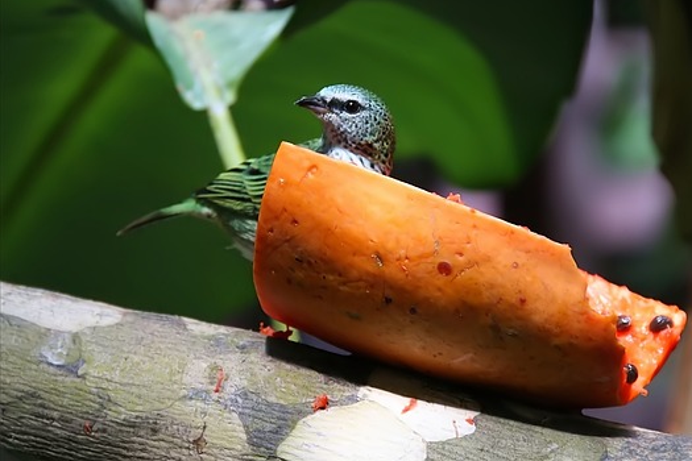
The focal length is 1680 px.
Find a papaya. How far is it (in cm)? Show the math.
Pixel: (447, 289)
Endpoints: (261, 217), (661, 364)
Size in pixels = √((661 − 261)² + (364 − 217)²) = 426 px
Actual size ≈ 15.2 cm
Distance from the camera = focal length × actual size ÷ size in pixels = 1680 × 15.2 ÷ 426 = 59.9 cm
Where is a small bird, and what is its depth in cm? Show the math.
Pixel: (247, 179)
Endpoints: (117, 235), (386, 108)
Size in pixels = √((386 − 117)² + (235 − 108)²) = 297 px
Actual size ≈ 12.1 cm
Distance from the camera = focal length × actual size ÷ size in pixels = 1680 × 12.1 ÷ 297 = 68.4 cm
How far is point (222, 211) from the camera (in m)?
0.707
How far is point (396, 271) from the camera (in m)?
0.595
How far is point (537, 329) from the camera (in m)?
0.597
